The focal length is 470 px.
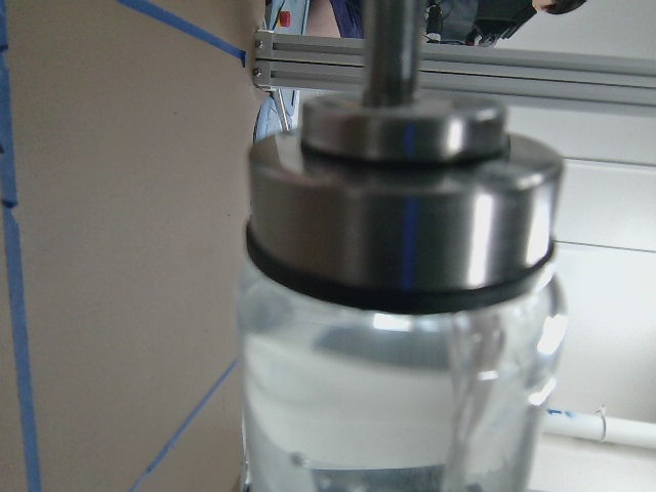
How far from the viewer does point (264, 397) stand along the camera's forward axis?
0.916 ft

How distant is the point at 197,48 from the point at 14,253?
266 mm

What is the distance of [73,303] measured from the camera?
0.312 metres

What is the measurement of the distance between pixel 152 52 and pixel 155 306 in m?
0.213

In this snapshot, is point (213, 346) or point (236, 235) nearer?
point (213, 346)

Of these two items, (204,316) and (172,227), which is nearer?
(172,227)

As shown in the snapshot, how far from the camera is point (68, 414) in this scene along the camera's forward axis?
1.046 ft

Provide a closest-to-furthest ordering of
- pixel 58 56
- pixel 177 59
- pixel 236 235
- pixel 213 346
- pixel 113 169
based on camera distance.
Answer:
pixel 58 56 → pixel 113 169 → pixel 177 59 → pixel 213 346 → pixel 236 235

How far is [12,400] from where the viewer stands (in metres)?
0.269

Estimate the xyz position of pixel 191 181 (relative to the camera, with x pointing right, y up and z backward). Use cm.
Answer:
(-13.5, 6.1, -46.2)

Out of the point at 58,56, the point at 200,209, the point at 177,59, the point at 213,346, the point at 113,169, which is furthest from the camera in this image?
the point at 213,346

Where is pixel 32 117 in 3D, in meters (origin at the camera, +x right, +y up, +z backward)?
(-0.163, 0.070, -0.260)

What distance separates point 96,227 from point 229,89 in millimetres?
264

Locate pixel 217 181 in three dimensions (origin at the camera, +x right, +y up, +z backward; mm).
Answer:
(-124, 70, -529)

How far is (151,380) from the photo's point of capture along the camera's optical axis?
429 mm

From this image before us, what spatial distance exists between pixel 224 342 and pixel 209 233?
0.549 ft

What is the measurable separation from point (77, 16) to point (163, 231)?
0.607 feet

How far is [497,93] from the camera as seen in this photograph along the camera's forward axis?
54.3cm

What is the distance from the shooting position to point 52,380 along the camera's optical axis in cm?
30.0

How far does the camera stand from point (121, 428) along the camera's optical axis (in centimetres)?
38.9

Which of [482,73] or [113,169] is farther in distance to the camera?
[482,73]

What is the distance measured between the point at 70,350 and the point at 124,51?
209mm

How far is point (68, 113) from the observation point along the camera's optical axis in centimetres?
28.7
